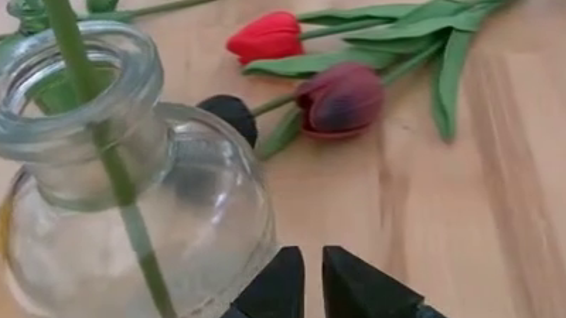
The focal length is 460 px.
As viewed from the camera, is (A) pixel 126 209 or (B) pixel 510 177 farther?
(B) pixel 510 177

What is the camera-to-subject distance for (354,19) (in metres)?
0.288

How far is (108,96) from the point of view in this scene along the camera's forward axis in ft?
0.247

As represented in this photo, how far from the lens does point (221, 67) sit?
0.970ft

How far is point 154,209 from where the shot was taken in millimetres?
88

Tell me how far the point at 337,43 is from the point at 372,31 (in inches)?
1.04

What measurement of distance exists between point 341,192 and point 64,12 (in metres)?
0.160

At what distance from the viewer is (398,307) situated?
0.072 m

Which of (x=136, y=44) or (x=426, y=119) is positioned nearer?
(x=136, y=44)

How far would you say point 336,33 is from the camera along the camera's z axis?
0.938 feet

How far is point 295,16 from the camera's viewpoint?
30.1cm

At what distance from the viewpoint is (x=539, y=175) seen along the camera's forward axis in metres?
0.213

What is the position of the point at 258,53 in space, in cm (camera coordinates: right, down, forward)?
(-1.5, -6.1, 27.2)

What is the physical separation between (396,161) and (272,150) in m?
0.062

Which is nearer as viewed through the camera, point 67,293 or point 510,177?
point 67,293

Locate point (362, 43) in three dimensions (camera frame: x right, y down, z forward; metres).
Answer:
(0.044, -0.064, 0.260)
